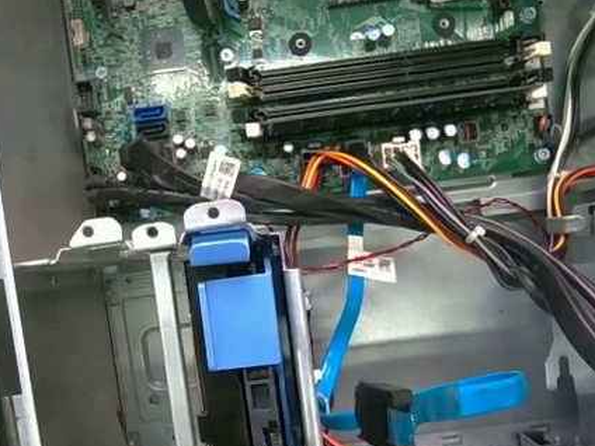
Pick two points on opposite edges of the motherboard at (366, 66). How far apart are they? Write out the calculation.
Actual size ≈ 24.1 cm
Opposite edges: (73, 66), (545, 66)
Size in the image = 545 - 73 = 472 px
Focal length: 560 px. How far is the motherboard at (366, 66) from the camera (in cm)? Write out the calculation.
Depth = focal length × actual size / size in the image = 560 × 24.1 / 472 = 28.6 cm
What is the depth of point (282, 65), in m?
0.289
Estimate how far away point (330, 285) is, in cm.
31.6
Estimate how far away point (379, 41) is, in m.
0.287
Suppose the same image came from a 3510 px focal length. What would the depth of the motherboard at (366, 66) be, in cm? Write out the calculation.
Depth = focal length × actual size / size in the image = 3510 × 24.1 / 472 = 179.2 cm
